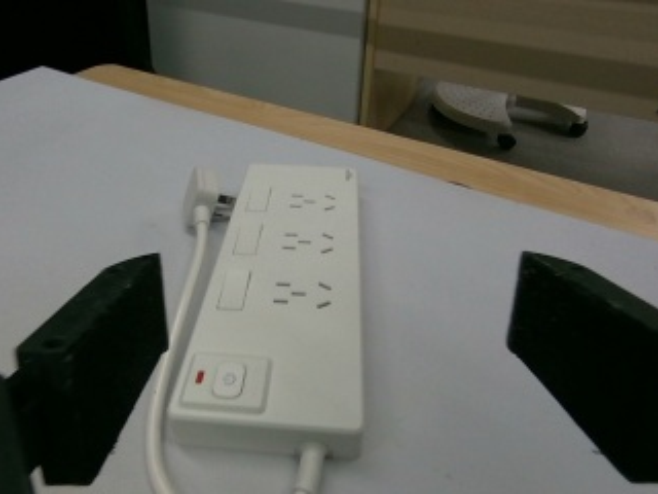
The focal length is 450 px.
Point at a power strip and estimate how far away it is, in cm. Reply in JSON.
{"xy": [268, 390], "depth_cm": 20.1}
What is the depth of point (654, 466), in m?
0.07
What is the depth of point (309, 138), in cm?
46.9
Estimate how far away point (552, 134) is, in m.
1.78
